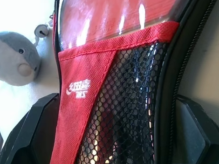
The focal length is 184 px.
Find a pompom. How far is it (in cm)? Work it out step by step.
Pixel: (9, 58)
Edges: (0, 79), (22, 34)
Apparent size = √((22 - 0)² + (79 - 34)²) = 50 px
True size ≈ 6.8 cm
Depth = focal length · true size / apparent size = 184 · 6.8 / 50 = 25.0 cm
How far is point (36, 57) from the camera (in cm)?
25.2
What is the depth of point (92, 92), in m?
0.140
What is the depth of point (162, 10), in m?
0.122
